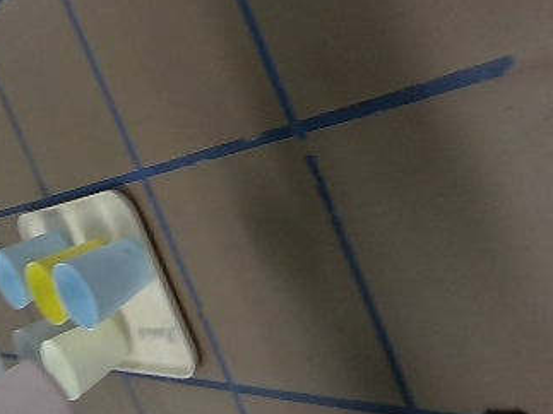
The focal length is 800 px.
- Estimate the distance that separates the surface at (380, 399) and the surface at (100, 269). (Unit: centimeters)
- Just about 26.3 cm.
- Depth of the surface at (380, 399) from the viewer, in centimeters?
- About 61.3 cm.
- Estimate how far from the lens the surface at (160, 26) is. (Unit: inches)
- Around 23.5 in.
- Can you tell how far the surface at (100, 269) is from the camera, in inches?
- About 27.7 in from the camera.
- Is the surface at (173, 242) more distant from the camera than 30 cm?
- Yes.
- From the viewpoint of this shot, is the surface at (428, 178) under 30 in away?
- Yes.
